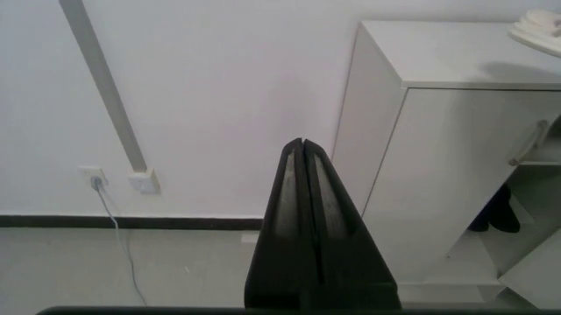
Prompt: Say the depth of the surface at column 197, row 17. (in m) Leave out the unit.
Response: 0.615

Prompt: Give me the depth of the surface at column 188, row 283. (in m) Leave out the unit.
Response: 1.002

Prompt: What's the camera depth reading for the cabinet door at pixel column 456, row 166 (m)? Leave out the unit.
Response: 0.511

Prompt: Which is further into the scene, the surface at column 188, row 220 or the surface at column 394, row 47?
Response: surface at column 188, row 220

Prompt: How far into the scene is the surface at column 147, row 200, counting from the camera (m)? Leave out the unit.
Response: 1.026

